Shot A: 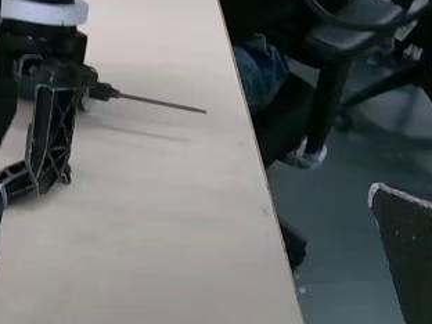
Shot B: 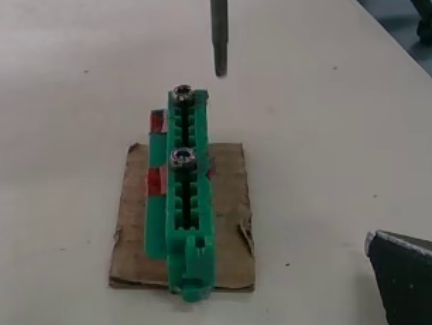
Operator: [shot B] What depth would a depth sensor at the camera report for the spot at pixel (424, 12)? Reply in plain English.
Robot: I'd say 147.9 centimetres.
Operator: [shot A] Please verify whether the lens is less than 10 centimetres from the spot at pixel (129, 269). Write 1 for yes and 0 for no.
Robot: 0
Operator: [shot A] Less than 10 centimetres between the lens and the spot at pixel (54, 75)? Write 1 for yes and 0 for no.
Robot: 0
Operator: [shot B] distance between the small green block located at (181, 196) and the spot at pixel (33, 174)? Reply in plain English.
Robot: Roughly 4.0 centimetres.
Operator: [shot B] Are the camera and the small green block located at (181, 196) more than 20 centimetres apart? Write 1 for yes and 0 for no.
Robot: 0
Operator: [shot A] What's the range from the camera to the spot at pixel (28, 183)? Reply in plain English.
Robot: I'd estimate 34.6 centimetres.
